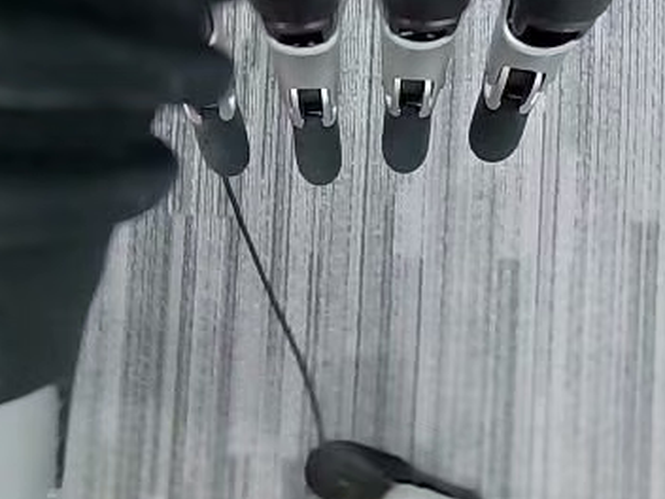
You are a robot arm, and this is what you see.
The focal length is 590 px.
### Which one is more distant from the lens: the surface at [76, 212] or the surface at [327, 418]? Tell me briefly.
The surface at [327, 418] is further away.

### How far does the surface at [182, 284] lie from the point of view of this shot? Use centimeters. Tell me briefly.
Roughly 62.4 centimetres from the viewpoint.

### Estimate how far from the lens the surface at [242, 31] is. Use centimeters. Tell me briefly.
Maybe 65.1 centimetres.

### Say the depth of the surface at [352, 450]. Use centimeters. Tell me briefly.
It's 57.2 centimetres away.

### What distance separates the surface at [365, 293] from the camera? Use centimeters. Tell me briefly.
60.7 centimetres from the camera.

